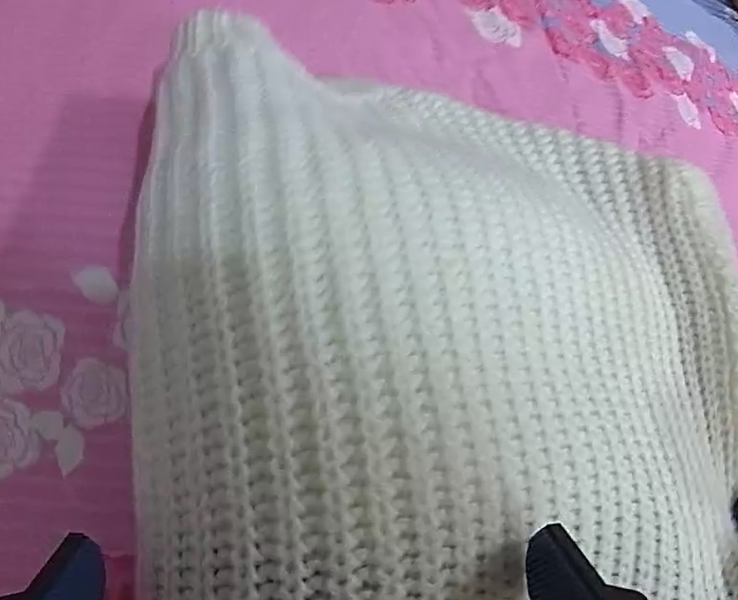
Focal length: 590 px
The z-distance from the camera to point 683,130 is 37 centimetres.
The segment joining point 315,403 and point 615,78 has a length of 34 centimetres.
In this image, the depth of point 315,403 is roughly 11 centimetres.
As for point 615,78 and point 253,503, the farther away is point 615,78.
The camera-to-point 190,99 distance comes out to 15 centimetres.
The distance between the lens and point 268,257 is 12 centimetres.
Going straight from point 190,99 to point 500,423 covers 12 centimetres.
